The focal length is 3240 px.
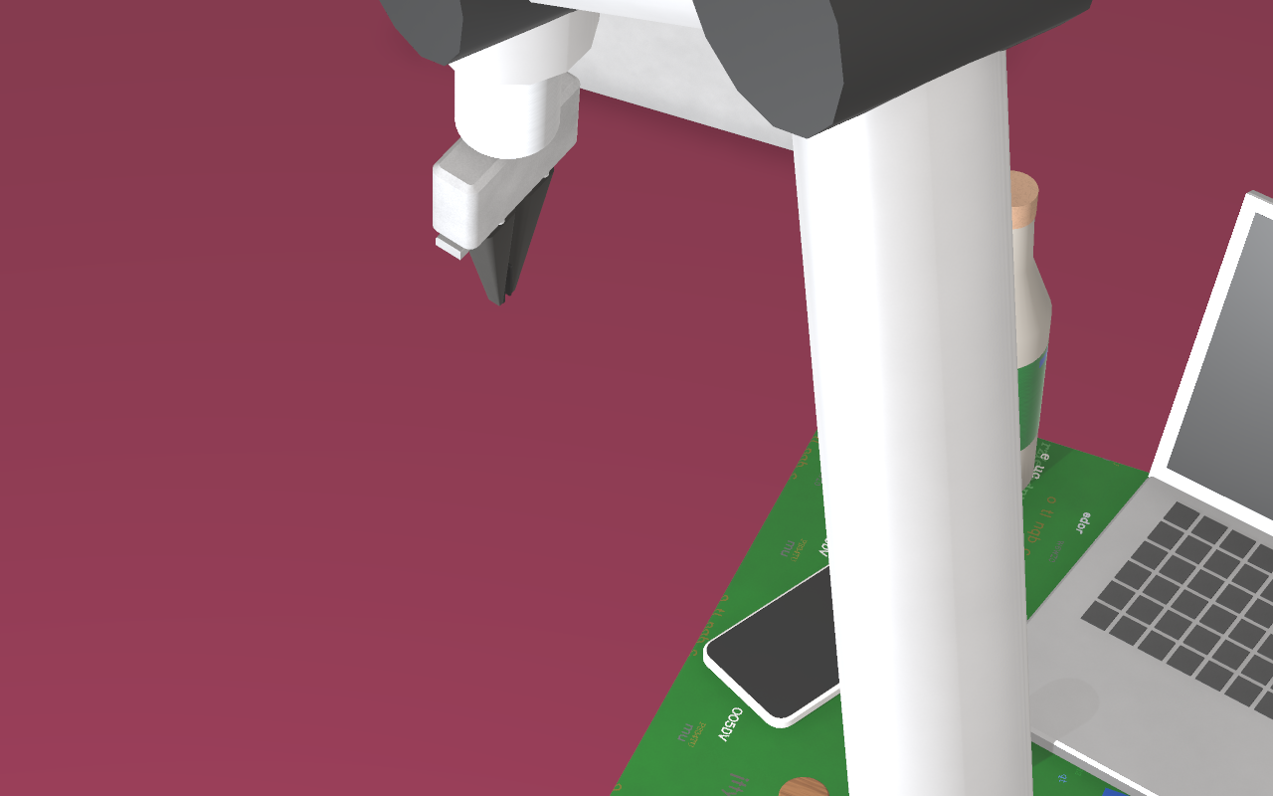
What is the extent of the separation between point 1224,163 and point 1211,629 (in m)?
1.296

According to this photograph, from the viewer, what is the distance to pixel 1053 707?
184.0 cm

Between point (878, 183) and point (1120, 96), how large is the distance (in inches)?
83.07

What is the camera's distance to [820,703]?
6.086ft

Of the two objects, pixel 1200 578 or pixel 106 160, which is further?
pixel 106 160

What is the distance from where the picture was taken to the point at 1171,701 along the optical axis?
184.2cm

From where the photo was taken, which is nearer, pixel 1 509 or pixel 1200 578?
pixel 1200 578

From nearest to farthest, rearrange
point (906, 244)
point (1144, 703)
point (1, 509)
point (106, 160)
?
point (906, 244) < point (1144, 703) < point (1, 509) < point (106, 160)

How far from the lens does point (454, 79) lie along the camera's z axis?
3200mm

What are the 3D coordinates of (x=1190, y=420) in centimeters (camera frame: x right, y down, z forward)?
(33.1, 1.3, 193.5)

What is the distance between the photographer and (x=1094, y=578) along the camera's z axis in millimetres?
1905

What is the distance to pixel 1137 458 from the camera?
2843mm

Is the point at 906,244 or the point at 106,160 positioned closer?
the point at 906,244

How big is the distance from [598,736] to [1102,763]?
34.67 inches

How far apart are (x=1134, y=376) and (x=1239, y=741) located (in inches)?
43.88

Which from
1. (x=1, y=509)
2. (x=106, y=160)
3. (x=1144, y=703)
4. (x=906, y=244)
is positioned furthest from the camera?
(x=106, y=160)

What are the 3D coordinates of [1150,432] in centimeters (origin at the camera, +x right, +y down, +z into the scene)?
(45.4, 3.0, 286.4)

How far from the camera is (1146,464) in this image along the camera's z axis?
111.73 inches

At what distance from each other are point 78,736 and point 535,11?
147.0 cm

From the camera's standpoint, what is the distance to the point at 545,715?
8.713 ft

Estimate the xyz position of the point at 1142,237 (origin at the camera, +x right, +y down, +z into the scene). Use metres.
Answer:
(0.474, -0.150, 3.034)

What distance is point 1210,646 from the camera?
1.868 m

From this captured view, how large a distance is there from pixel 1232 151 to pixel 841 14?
2.145 m
